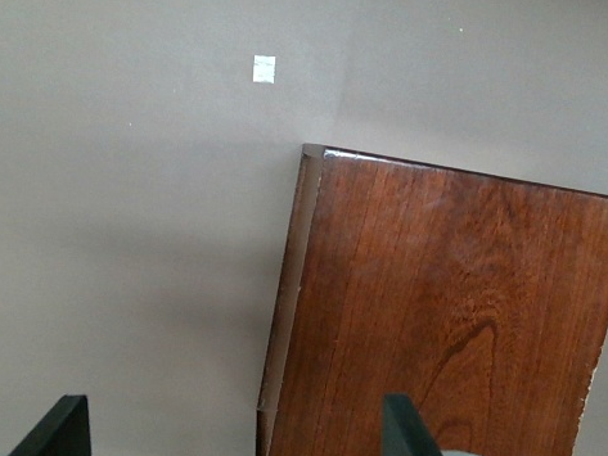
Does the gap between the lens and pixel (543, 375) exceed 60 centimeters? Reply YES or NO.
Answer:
NO
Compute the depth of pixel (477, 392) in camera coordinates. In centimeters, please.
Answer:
about 42.3 centimeters
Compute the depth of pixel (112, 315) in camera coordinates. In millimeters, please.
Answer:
about 598 millimeters
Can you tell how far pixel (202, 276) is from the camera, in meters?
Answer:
about 0.600 meters
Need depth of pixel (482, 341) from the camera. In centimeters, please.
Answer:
about 41.5 centimeters
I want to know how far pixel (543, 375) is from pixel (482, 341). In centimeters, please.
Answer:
about 6.1 centimeters
